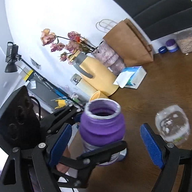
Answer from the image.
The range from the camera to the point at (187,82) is 23 cm.
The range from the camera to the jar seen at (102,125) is 10 cm.
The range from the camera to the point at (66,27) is 64 cm.
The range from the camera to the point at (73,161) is 10 cm.
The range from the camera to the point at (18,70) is 252 cm.
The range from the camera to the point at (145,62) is 49 cm.
